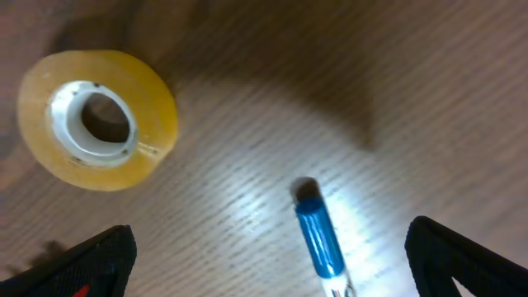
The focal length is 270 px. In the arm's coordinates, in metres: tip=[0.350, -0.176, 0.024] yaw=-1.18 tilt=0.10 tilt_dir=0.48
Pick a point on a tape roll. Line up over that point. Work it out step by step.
Tape roll: pixel (97, 118)
Going straight down, the gripper lands at: (262, 194)
Offset right in the image ≈ -0.074 m
Offset up in the image ≈ 0.037 m
Image right, in the arm's axes = (cos(yaw), sin(yaw)) = (cos(-1.18), sin(-1.18)) = (0.381, -0.925)
Image up, in the arm's axes = (-sin(yaw), cos(yaw)) = (0.925, 0.381)
Move = offset right × image right + offset up × image up = -0.074 × (0.381, -0.925) + 0.037 × (0.925, 0.381) = (0.006, 0.083) m
Goal = tip + move = (0.350, -0.176) + (0.006, 0.083) = (0.356, -0.093) m
Distance to move = √(0.006² + 0.083²) = 0.083 m
Lined up to begin with (within 0.02 m)? 0.083 ≥ 0.02, so no
